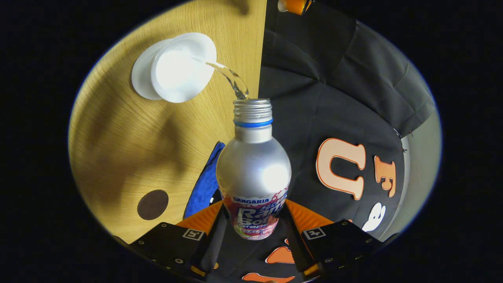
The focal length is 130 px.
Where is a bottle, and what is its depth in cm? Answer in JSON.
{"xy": [253, 169], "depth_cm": 7.2}
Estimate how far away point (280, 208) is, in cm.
9.6
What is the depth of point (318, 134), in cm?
50.5
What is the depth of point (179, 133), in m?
0.20
